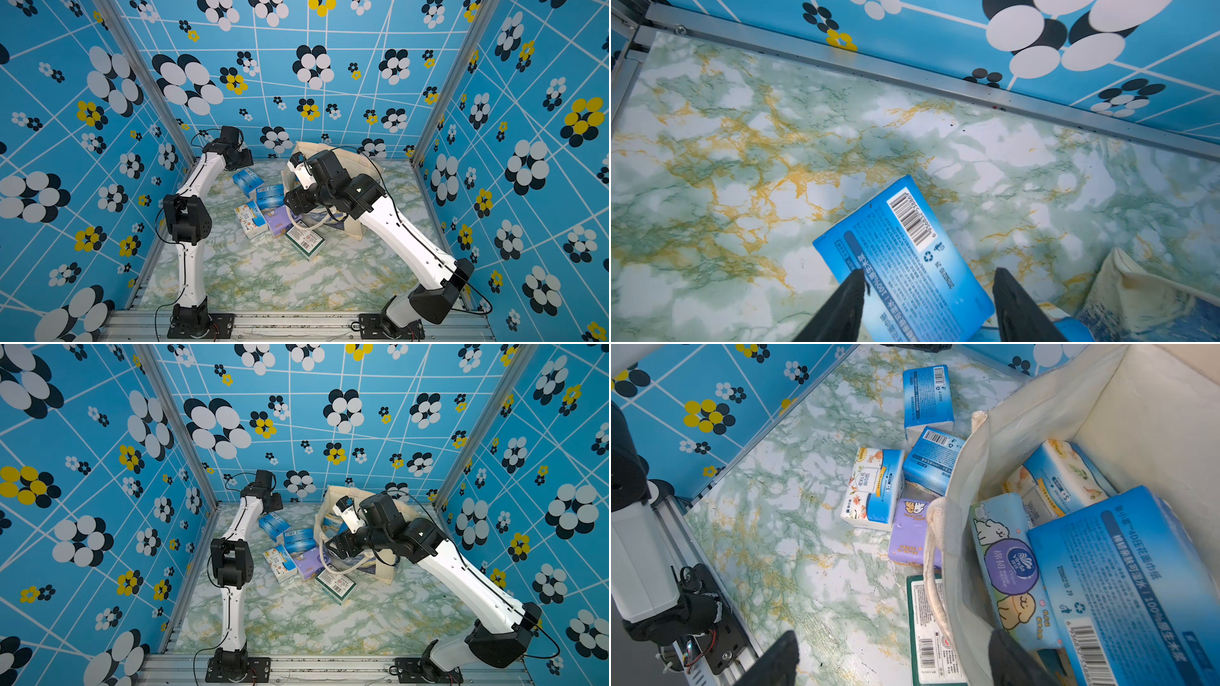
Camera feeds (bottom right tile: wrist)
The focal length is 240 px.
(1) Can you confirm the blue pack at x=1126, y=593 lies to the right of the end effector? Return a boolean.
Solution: true
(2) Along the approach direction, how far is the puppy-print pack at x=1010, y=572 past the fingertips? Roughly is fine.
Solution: 0.13 metres
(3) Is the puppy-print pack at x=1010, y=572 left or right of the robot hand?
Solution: right
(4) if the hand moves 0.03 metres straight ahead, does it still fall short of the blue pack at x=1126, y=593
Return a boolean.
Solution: true
